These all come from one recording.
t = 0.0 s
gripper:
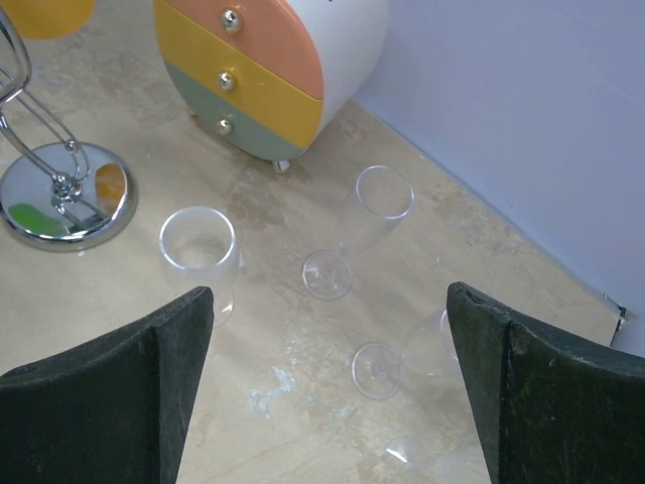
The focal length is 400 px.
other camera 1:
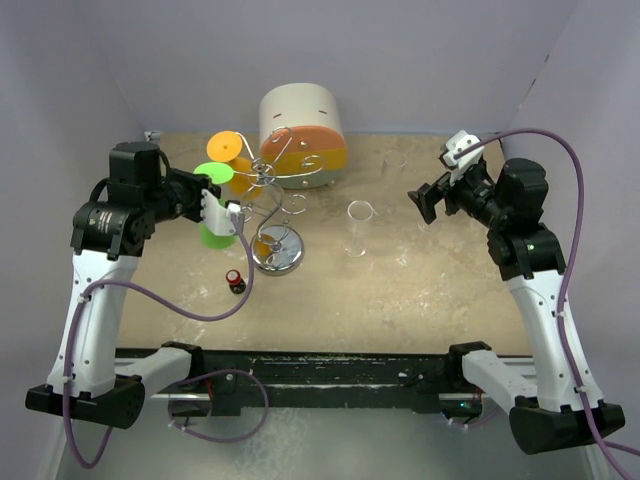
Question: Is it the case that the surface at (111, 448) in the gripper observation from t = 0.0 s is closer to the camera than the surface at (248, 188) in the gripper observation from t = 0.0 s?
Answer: Yes.

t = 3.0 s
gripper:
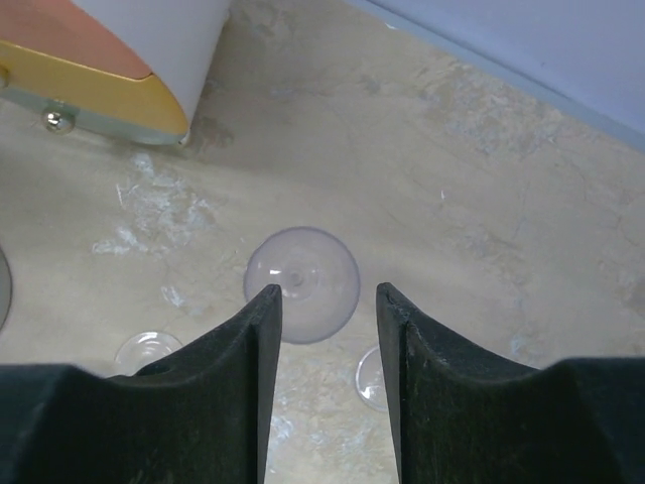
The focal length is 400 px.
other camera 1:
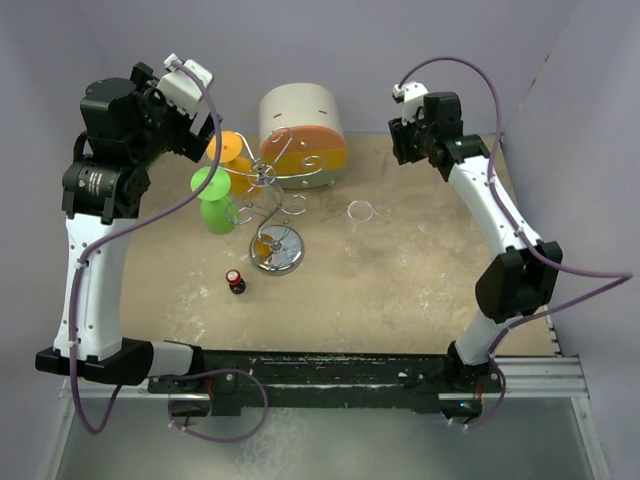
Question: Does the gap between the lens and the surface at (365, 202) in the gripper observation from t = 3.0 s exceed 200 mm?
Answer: Yes.

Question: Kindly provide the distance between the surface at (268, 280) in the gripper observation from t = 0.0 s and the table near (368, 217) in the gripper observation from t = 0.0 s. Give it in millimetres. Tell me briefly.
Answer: Just about 209 mm.

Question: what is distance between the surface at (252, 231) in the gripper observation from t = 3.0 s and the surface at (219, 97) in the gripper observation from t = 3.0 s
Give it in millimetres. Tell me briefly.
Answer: Around 137 mm, point to point.

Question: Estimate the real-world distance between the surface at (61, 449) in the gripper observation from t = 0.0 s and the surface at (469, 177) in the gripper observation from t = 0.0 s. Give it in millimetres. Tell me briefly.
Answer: About 677 mm.

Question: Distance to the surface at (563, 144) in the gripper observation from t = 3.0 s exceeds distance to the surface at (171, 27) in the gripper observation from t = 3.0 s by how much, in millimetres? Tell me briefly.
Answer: 210 mm farther.

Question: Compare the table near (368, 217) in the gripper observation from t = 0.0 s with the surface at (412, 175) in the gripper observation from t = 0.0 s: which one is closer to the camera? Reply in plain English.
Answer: The table near (368, 217) in the gripper observation from t = 0.0 s, by the look of it.

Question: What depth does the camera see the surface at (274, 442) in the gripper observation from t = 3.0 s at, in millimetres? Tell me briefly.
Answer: Estimated at 377 mm.

